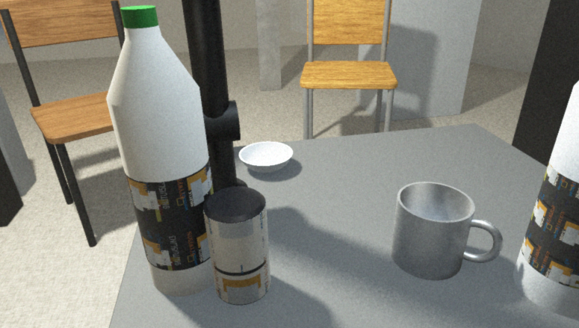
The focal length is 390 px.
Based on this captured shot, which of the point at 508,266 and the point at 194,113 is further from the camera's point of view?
the point at 508,266

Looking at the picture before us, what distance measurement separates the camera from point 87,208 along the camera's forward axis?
1.69 meters

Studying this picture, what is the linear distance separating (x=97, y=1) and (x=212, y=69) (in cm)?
134.6

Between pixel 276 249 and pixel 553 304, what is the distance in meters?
0.32

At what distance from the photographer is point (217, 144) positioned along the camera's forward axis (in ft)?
1.77

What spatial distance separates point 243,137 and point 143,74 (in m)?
2.00

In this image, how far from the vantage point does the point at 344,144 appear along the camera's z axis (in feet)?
2.64

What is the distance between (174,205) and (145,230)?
5.3cm

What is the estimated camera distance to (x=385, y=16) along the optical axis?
1914 millimetres

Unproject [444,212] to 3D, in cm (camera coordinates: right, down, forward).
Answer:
(20.3, 6.4, 50.6)

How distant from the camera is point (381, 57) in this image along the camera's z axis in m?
2.01

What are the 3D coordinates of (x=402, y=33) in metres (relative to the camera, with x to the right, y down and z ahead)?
(0.661, -0.762, 2.253)

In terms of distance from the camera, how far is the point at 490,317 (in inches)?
16.37

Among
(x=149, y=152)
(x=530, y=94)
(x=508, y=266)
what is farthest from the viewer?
(x=530, y=94)

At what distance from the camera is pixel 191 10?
44.2 cm

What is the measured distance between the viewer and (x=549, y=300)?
16.41 inches

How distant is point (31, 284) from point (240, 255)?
4.127 feet

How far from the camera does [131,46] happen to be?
13.48 inches

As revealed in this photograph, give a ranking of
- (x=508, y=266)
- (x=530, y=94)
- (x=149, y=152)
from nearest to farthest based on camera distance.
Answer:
(x=149, y=152), (x=508, y=266), (x=530, y=94)

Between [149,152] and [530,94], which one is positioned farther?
[530,94]

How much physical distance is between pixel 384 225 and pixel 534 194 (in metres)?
0.27

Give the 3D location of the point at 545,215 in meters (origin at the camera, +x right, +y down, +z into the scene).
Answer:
(0.264, 0.053, 0.399)
